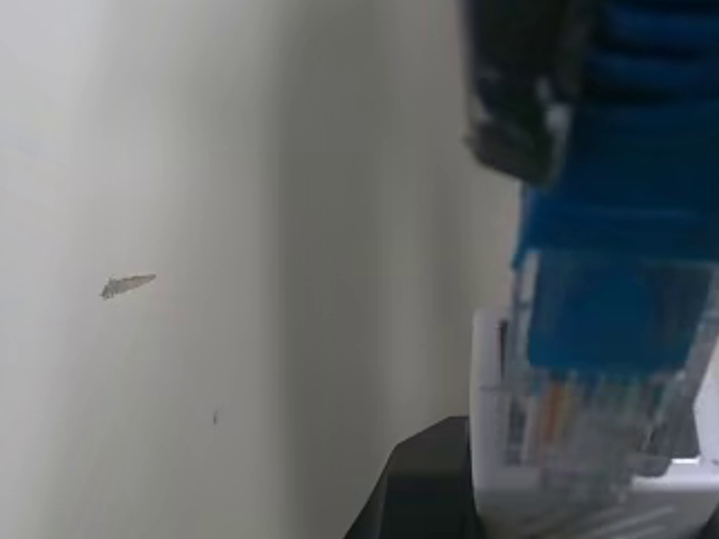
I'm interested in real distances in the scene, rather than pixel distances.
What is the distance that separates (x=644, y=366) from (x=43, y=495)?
2.80 inches

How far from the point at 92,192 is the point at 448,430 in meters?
0.07

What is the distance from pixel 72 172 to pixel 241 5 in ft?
0.13

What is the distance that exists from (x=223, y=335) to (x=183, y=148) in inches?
1.24

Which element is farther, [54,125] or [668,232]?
[54,125]

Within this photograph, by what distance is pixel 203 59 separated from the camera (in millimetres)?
139

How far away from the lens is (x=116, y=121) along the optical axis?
132 mm

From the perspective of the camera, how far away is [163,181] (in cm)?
12.5

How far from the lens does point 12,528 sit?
99 millimetres

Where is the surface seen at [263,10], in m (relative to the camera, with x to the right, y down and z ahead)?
(-0.014, -0.040, 0.145)

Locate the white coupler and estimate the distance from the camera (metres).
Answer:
(599, 497), 0.067 metres

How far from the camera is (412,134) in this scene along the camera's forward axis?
12.8cm

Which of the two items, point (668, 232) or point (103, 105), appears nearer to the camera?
point (668, 232)

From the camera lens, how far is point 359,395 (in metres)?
0.10

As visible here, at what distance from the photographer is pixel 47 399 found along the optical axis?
107 mm

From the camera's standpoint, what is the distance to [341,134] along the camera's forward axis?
129 mm

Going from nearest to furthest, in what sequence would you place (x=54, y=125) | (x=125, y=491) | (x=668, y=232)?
(x=668, y=232), (x=125, y=491), (x=54, y=125)

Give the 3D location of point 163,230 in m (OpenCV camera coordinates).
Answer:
(-0.025, -0.005, 0.121)

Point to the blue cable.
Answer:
(653, 206)
